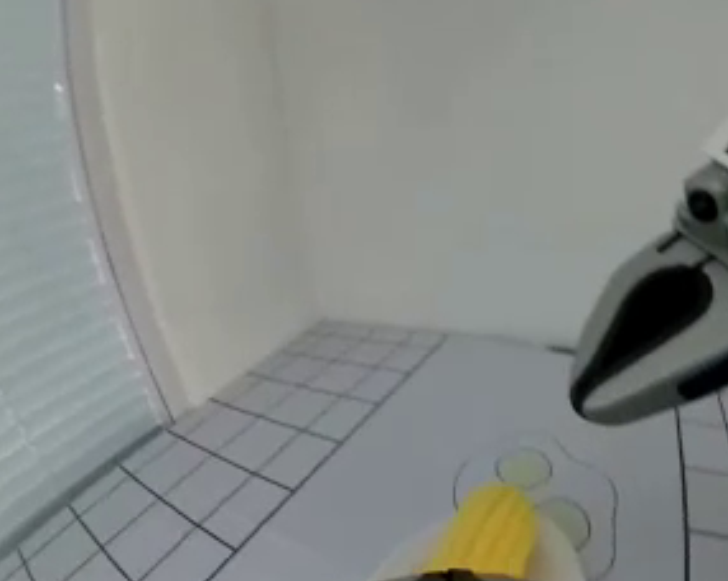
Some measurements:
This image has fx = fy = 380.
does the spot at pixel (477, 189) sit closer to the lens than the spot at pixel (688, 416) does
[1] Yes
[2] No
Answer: 2
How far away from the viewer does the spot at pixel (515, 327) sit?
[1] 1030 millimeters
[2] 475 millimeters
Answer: 2
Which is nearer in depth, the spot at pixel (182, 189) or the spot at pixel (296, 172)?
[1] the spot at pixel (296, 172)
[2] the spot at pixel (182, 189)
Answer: 2
